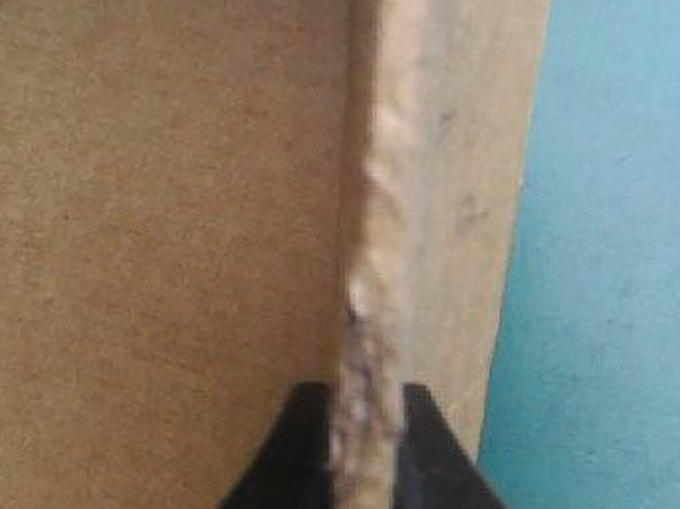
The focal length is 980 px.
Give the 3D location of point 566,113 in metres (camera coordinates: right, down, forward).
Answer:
(0.082, -0.051, 0.352)

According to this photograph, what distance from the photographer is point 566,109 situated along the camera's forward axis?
1.157 feet

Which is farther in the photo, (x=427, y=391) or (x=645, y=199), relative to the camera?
(x=645, y=199)

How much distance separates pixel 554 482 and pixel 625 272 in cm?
7.6

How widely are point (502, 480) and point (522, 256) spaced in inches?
3.05

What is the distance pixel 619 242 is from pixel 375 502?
266 millimetres

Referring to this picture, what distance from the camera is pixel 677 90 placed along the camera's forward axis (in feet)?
1.138

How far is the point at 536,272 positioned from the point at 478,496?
26.1cm

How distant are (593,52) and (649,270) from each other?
8.2 centimetres

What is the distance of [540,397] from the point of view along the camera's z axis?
1.119ft

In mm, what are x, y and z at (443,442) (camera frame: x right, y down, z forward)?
(11, 19, 103)

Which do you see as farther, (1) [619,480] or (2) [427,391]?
(1) [619,480]

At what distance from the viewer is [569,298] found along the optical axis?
344mm

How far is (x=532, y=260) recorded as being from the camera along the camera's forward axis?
0.347 metres

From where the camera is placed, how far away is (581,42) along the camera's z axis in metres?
0.355

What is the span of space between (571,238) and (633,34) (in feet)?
0.258

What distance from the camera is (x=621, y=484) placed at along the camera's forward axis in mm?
334

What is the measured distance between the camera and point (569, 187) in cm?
34.8

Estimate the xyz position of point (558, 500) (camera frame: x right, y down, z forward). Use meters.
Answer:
(0.074, 0.083, 0.337)

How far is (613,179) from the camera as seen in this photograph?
34.6 cm
